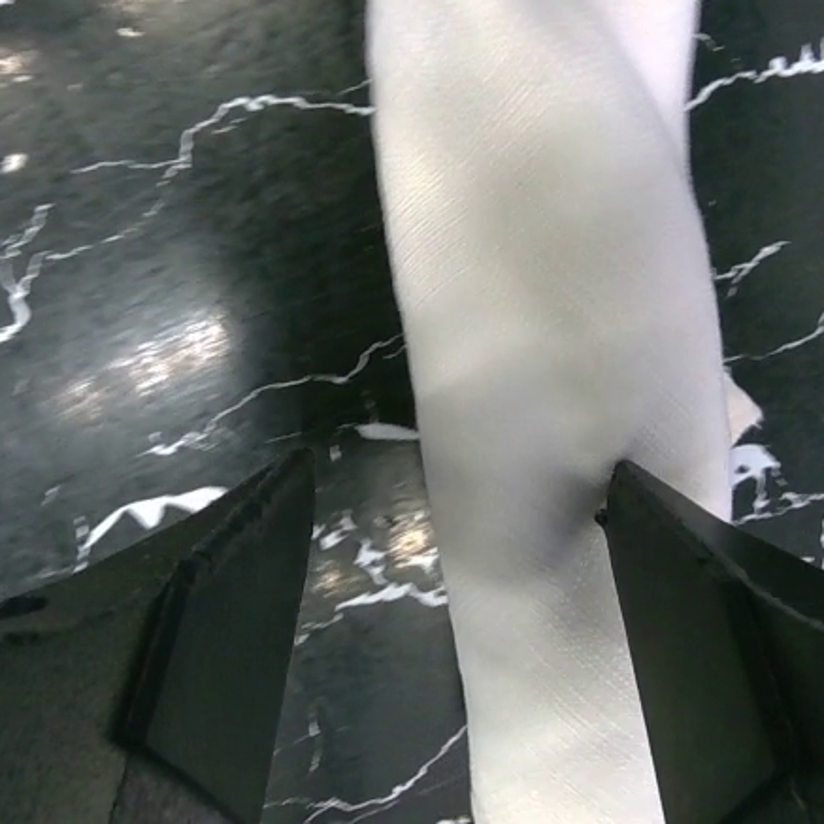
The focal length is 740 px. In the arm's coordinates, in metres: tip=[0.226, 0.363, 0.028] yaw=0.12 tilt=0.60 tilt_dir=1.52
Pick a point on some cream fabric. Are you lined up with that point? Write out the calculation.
Cream fabric: at (547, 234)
Where the gripper would land if lowered straight down: (448, 465)
Offset right in the image ≈ 0.020 m
Offset up in the image ≈ 0.048 m
Image right, in the arm's axes = (cos(yaw), sin(yaw)) = (cos(0.12), sin(0.12)) = (0.993, 0.120)
Image up, in the arm's axes = (-sin(yaw), cos(yaw)) = (-0.120, 0.993)
Move = offset right · image right + offset up · image up = 0.020 · (0.993, 0.120) + 0.048 · (-0.120, 0.993) = (0.014, 0.050) m
Goal = tip + move = (0.226, 0.363) + (0.014, 0.050) = (0.240, 0.413) m
Distance to move = √(0.014² + 0.050²) = 0.052 m
Lined up (within 0.02 m)? 0.052 ≥ 0.02, so no
